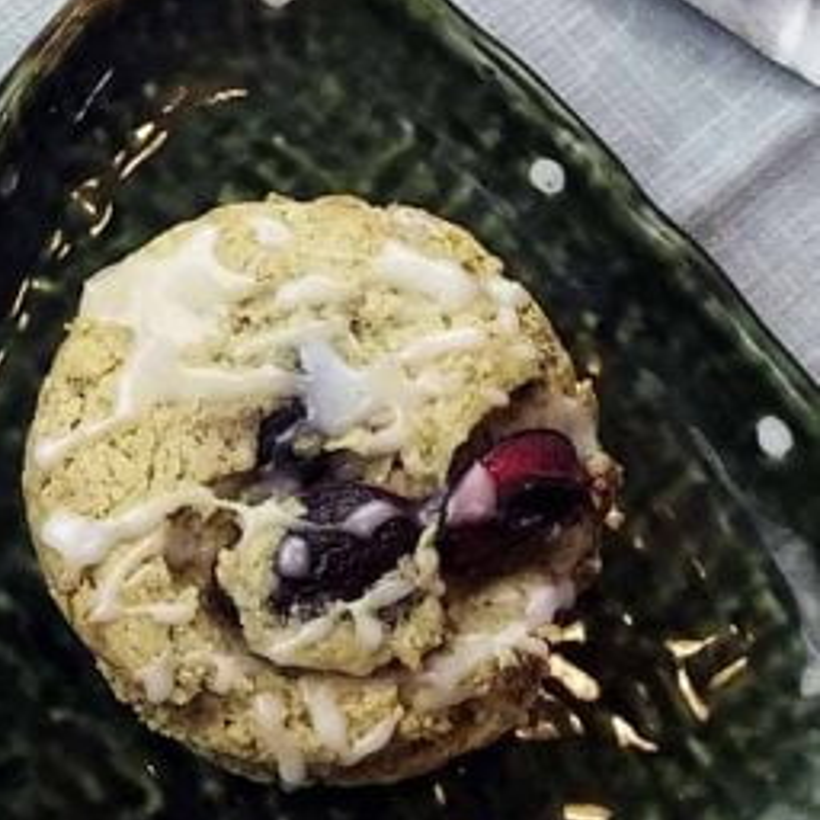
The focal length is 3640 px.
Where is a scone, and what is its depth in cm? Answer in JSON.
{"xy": [315, 488], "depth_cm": 44.6}
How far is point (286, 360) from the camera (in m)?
0.452
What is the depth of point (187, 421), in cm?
45.1
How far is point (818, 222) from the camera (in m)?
0.499
